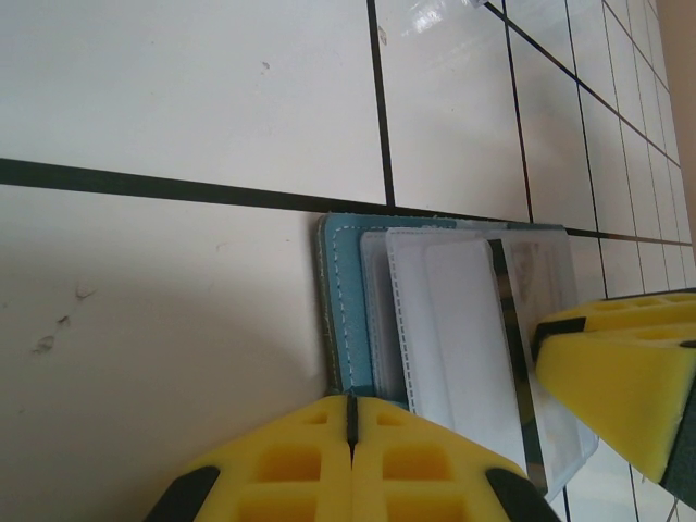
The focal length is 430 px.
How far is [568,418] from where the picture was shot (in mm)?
161

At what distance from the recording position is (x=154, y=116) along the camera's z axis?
0.08 meters

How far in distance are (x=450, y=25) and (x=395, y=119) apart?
0.203ft

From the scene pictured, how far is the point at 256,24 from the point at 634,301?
6.05 inches

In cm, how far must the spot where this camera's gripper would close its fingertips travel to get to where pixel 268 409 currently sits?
1.9

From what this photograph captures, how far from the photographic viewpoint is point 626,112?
0.37 m

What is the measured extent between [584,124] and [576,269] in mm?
105

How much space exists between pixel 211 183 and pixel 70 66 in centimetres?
3.0

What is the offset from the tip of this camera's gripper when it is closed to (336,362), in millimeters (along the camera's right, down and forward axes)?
(-4, -11, 6)

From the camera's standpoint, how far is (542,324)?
152 mm

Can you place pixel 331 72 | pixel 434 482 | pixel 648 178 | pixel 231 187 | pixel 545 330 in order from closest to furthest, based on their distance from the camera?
pixel 434 482, pixel 231 187, pixel 331 72, pixel 545 330, pixel 648 178

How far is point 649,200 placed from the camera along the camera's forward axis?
1.277ft

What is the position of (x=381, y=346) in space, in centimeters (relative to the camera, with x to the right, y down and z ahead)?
(0.8, 1.9, 10.0)

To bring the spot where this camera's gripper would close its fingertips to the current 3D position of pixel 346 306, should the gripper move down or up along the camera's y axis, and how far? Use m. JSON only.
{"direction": "up", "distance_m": 0.024}

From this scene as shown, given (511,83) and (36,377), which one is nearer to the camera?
(36,377)

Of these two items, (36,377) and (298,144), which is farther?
(298,144)

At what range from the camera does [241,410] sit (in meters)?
0.09

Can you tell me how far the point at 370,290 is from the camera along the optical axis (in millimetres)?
101

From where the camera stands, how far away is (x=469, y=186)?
15.9 centimetres

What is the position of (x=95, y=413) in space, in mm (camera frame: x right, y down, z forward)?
(-40, 24, 68)

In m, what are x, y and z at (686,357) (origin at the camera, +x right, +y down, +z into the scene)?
(0.081, 0.022, 0.101)

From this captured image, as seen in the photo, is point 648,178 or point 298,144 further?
point 648,178

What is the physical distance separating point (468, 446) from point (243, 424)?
0.04m

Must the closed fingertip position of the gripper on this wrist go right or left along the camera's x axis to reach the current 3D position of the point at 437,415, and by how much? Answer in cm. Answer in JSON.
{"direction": "right", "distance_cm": 2.1}

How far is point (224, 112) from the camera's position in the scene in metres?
0.09

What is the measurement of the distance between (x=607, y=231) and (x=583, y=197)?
0.04m

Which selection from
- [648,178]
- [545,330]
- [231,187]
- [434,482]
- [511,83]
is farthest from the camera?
[648,178]
